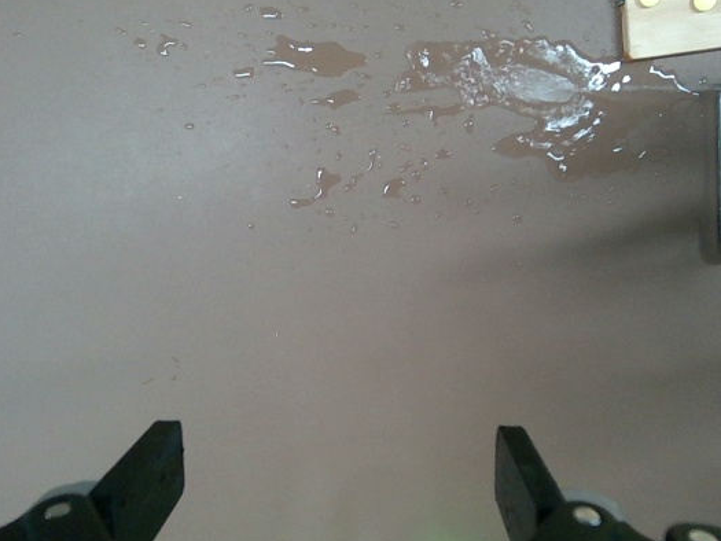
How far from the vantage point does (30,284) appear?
0.636m

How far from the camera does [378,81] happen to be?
57.6cm

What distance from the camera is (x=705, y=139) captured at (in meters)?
0.582

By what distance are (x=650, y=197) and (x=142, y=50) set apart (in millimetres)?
592

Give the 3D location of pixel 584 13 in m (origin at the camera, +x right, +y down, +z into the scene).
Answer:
(0.241, -0.278, 0.555)

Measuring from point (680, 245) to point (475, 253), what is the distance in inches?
9.47

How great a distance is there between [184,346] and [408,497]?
1.117 ft

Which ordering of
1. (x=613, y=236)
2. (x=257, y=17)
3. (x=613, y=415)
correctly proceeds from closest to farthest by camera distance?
(x=257, y=17), (x=613, y=236), (x=613, y=415)

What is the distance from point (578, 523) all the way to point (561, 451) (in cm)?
63.0

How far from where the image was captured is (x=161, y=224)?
617mm

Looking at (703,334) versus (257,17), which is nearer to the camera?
(257,17)

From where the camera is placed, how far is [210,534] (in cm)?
70.6

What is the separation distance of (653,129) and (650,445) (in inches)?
15.34

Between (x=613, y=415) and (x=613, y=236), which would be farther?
(x=613, y=415)

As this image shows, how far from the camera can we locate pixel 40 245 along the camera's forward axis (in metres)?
0.625

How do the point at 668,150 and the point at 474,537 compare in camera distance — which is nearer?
the point at 668,150

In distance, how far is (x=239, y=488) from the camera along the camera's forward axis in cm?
69.0

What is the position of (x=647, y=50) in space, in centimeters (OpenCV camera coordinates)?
(30.5, -23.5, 54.7)

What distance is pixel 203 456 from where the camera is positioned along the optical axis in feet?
2.234

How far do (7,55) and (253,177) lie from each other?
295 millimetres

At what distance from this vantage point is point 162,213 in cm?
61.4

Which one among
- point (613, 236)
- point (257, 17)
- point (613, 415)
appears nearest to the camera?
point (257, 17)

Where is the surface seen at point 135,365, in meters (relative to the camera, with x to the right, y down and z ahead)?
(-0.274, 0.116, 0.656)
